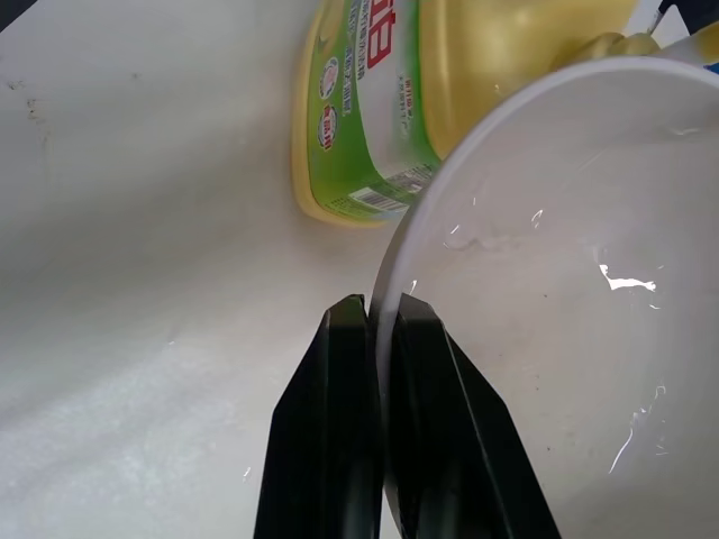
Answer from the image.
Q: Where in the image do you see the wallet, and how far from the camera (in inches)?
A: I can't spot any wallet.
